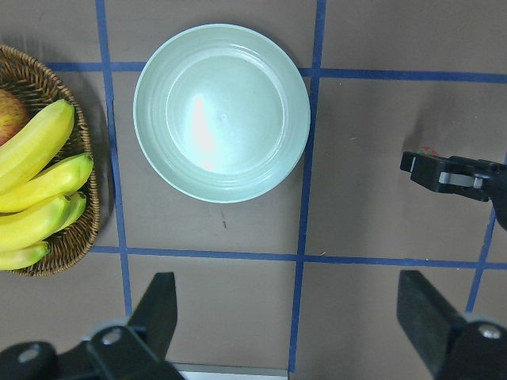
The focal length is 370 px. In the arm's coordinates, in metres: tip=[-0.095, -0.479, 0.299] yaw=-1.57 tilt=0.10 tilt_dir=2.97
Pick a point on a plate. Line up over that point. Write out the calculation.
Plate: at (223, 106)
Going straight down, the gripper lands at: (279, 148)
Gap right in the picture ≈ -0.064 m
Gap up in the picture ≈ 0.048 m
Picture right, in the arm's axes = (cos(yaw), sin(yaw)) = (cos(-1.57), sin(-1.57)) = (0.001, -1.000)
Picture up, in the arm's axes = (-sin(yaw), cos(yaw)) = (1.000, 0.001)
Move = gap right × picture right + gap up × picture up = -0.064 × (0.001, -1.000) + 0.048 × (1.000, 0.001) = (0.048, 0.064) m
New position = tip + move = (-0.095, -0.479) + (0.048, 0.064) = (-0.047, -0.415) m
Length of the move = √(0.048² + 0.064²) = 0.080 m
Lined up already (within 0.02 m)? 0.080 ≥ 0.02, so no
